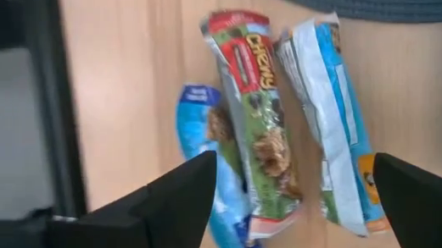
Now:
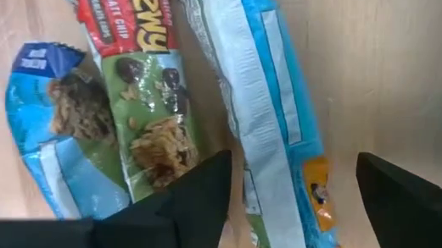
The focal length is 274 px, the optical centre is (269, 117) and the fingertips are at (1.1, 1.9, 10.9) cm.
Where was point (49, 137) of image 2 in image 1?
[204, 141]
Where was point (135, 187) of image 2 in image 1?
[254, 172]
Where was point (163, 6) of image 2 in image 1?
[270, 61]
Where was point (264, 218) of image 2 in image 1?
[334, 193]
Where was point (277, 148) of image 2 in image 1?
[344, 147]
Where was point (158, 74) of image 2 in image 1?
[270, 103]
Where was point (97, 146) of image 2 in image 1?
[226, 147]
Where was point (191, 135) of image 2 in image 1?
[286, 140]
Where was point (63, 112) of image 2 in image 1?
[214, 126]
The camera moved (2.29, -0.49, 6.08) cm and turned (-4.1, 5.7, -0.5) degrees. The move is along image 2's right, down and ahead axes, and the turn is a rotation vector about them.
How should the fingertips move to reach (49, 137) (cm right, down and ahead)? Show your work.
Match in image 1: (204, 141)
Lens distortion: small
With the camera's turn undone = (204, 141) rotated by (4.1, -5.7, 0.5) degrees = (175, 121)
Disparity in x = 175 − 49 = 126 px
Pixels from centre = 175 − 269 = -94 px
Depth = (focal length × move right − pixels from centre × move ahead) ÷ disparity = (274 × 2.29 − (-94) × 6.08) ÷ 126 = (627.46 − (-571.52)) ÷ 126 = 1198.98 ÷ 126 = 9.5 cm
Right of the camera = (x − centre x) × depth ÷ focal length = (49 − 269) × 9.5 ÷ 274 = -7.6 cm
Down from the camera = (y − centre y) × depth ÷ focal length = (137 − 117) × 9.5 ÷ 274 = 0.7 cm
Offset = (right, down, depth) − fingertips = (-7.6, 0.7, 9.5) − (1.1, 1.9, 10.9) = (-8.7, -1.2, -1.4) cm
If I closed now, would that point be between the fingertips? no
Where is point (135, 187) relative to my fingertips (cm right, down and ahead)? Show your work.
Match in image 1: (254, 172)
Lens distortion: small
With the camera's turn undone = (254, 172) rotated by (4.1, -5.7, 0.5) degrees = (226, 152)
Disparity in x = 226 − 135 = 91 px
Pixels from centre = 226 − 269 = -43 px
Depth = (focal length × move right − pixels from centre × move ahead) ÷ disparity = (274 × 2.29 − (-43) × 6.08) ÷ 91 = (627.46 − (-261.44)) ÷ 91 = 888.9 ÷ 91 = 9.8 cm
Right of the camera = (x − centre x) × depth ÷ focal length = (135 − 269) × 9.8 ÷ 274 = -4.8 cm
Down from the camera = (y − centre y) × depth ÷ focal length = (187 − 117) × 9.8 ÷ 274 = 2.5 cm
Offset = (right, down, depth) − fingertips = (-4.8, 2.5, 9.8) − (1.1, 1.9, 10.9) = (-5.9, 0.6, -1.1) cm
If I closed now, would that point be between the fingertips? no
